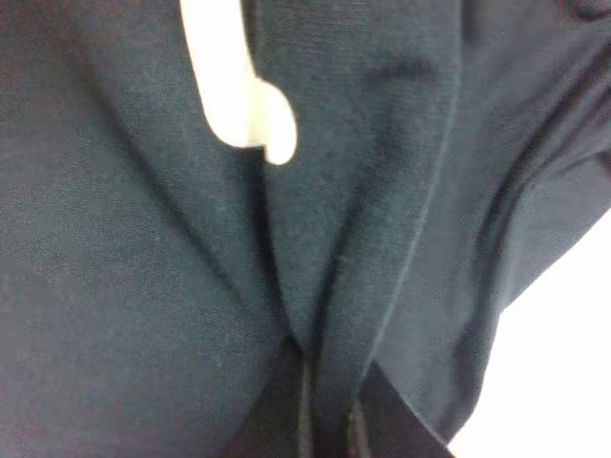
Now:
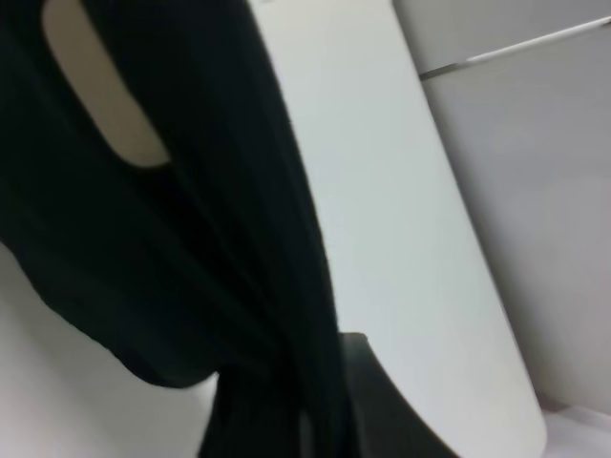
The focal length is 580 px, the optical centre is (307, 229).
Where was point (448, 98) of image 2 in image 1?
out of view
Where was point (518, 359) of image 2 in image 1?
out of view
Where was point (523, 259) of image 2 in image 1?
out of view
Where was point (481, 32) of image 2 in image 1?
out of view
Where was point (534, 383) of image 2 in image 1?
out of view
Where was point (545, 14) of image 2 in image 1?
out of view
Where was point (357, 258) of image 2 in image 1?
out of view
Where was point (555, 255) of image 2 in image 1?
out of view
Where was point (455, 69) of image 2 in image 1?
out of view
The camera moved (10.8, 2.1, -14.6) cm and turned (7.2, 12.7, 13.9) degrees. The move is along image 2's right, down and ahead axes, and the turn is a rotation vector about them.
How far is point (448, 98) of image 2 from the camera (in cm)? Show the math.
In image 1: out of view, so can't triangulate
Depth by eye ≈ 58.1 cm
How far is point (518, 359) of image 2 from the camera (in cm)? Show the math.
In image 1: out of view, so can't triangulate
Depth by eye ≈ 64.9 cm
